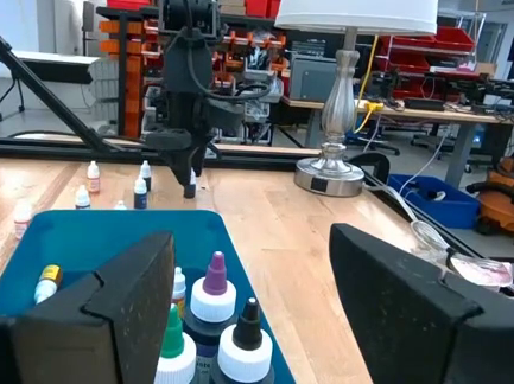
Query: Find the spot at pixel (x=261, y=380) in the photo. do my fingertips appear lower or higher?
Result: higher
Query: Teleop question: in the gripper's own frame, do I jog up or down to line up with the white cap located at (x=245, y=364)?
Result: down
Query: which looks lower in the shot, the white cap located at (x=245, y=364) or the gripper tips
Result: the white cap located at (x=245, y=364)
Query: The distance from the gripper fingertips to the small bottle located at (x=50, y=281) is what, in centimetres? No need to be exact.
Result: 31cm
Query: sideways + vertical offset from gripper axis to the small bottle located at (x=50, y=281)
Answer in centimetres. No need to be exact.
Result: left: 16cm / down: 16cm
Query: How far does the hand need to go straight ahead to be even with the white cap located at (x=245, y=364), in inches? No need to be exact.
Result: 2in
